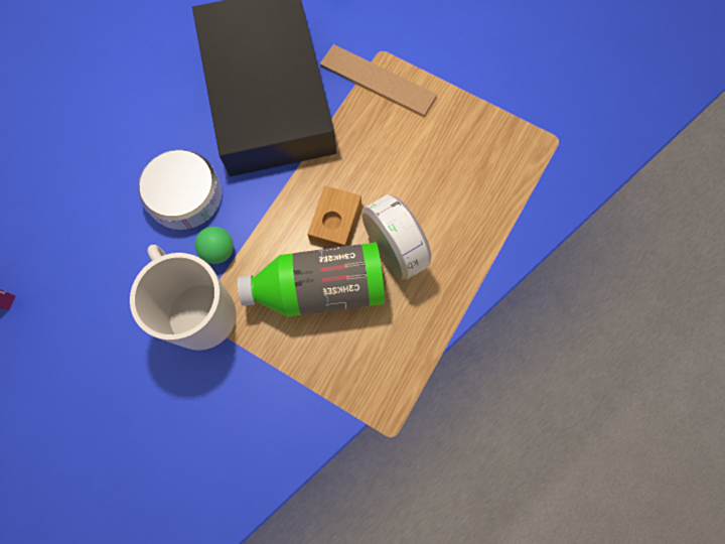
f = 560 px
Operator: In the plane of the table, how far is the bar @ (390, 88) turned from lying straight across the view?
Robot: 30 deg.
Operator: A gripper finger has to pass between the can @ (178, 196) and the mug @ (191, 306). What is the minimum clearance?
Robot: 4 centimeters.
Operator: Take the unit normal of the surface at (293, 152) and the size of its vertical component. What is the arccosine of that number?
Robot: 90 deg.
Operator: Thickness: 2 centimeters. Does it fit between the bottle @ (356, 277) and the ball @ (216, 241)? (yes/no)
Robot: Yes.
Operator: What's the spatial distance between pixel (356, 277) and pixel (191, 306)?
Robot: 19 centimeters.
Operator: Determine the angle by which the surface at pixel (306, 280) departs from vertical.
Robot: 77 deg.
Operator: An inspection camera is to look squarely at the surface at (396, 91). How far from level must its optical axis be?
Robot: 90 deg.
